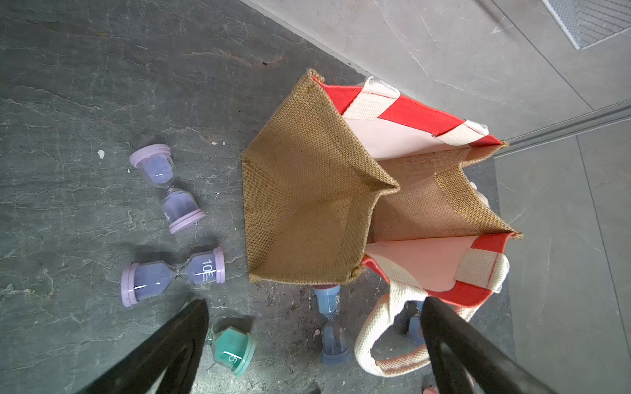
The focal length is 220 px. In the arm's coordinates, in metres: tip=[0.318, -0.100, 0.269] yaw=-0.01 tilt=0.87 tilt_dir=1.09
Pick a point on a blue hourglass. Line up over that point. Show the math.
Blue hourglass: at (334, 344)
Where the gripper would land: (230, 274)
Gap right in the picture ≈ 0.152 m
Gap up in the picture ≈ -0.097 m
Picture right, in the arm's axes = (cos(yaw), sin(yaw)) = (cos(-0.01), sin(-0.01)) = (1.000, -0.010)
Picture up, in the arm's axes = (-sin(yaw), cos(yaw)) = (0.010, 1.000)
Move = gap right × picture right + gap up × picture up = 0.152 × (1.000, -0.010) + (-0.097) × (0.010, 1.000) = (0.151, -0.099) m
Target = tip + move = (0.318, -0.100) + (0.151, -0.099) = (0.469, -0.199) m
Distance to move = √(0.151² + (-0.099)²) = 0.181 m
Lined up to begin with (within 0.02 m)? 0.181 ≥ 0.02, so no
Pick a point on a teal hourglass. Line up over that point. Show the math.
Teal hourglass: at (232, 349)
Where the gripper would land: (230, 274)
Gap right in the picture ≈ 0.006 m
Gap up in the picture ≈ -0.079 m
Picture right, in the arm's axes = (cos(yaw), sin(yaw)) = (cos(-0.01), sin(-0.01)) = (1.000, -0.010)
Picture up, in the arm's axes = (-sin(yaw), cos(yaw)) = (0.010, 1.000)
Move = gap right × picture right + gap up × picture up = 0.006 × (1.000, -0.010) + (-0.079) × (0.010, 1.000) = (0.005, -0.079) m
Target = tip + move = (0.318, -0.100) + (0.005, -0.079) = (0.323, -0.179) m
Distance to move = √(0.005² + (-0.079)²) = 0.079 m
Lined up to begin with (within 0.02 m)? 0.079 ≥ 0.02, so no
